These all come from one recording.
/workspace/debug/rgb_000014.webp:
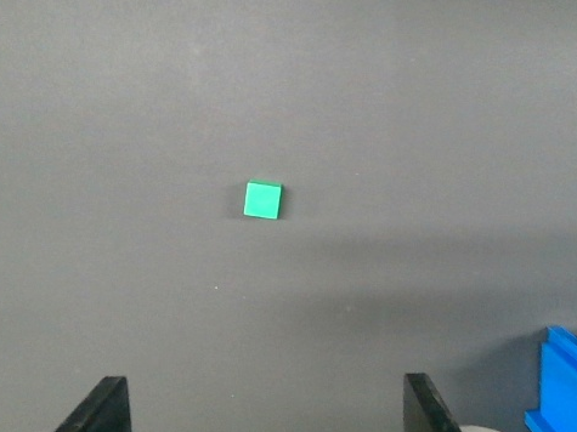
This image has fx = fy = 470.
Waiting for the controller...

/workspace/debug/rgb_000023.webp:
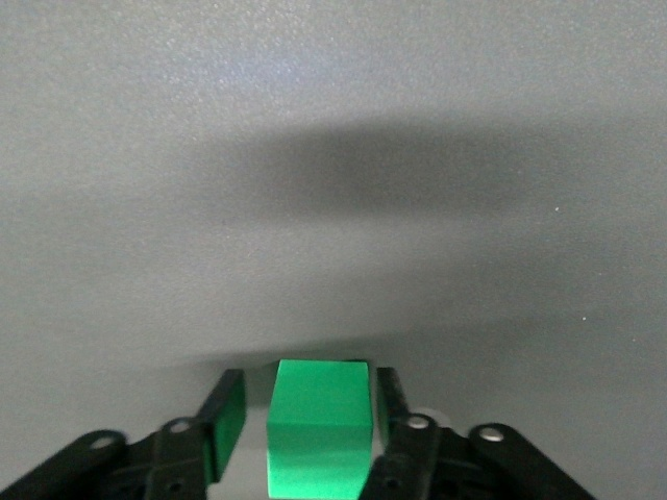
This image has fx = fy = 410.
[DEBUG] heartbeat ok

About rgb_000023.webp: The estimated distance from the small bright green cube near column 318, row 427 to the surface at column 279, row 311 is 0.044 m.
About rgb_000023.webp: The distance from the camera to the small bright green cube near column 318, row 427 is 0.131 m.
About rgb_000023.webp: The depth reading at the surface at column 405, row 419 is 0.118 m.
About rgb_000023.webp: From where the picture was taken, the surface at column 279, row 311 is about 0.153 m away.
